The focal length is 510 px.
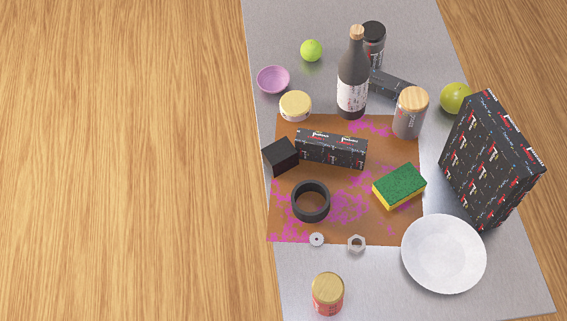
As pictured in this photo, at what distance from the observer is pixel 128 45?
8.910ft

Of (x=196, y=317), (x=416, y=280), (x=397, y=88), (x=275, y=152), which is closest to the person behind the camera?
(x=416, y=280)

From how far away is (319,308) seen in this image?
3.498ft

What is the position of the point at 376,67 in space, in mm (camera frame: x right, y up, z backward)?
(255, 257, -1403)

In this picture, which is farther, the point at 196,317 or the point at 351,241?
the point at 196,317

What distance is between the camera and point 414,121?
1221 mm

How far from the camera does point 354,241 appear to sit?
118.5 cm

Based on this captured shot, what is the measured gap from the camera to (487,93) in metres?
1.022

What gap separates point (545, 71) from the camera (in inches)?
96.15

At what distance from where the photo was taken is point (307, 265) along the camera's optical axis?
1.168 metres

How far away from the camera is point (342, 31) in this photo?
1.496m

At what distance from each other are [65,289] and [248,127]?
105.2 cm

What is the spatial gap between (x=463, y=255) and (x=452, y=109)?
1.216 ft

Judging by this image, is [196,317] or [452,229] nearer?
[452,229]

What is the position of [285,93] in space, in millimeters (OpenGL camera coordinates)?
(6, 177, -1359)

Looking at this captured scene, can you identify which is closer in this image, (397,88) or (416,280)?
(416,280)

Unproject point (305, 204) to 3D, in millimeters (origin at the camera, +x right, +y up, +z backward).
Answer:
(53, -106, -1240)

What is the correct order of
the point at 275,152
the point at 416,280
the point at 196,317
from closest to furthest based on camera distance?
the point at 416,280 < the point at 275,152 < the point at 196,317

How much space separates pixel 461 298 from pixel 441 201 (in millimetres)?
230

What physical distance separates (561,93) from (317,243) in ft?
5.827

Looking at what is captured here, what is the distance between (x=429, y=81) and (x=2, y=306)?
1.876 meters

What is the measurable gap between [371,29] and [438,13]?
11.99 inches

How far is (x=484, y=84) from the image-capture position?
2.433 metres
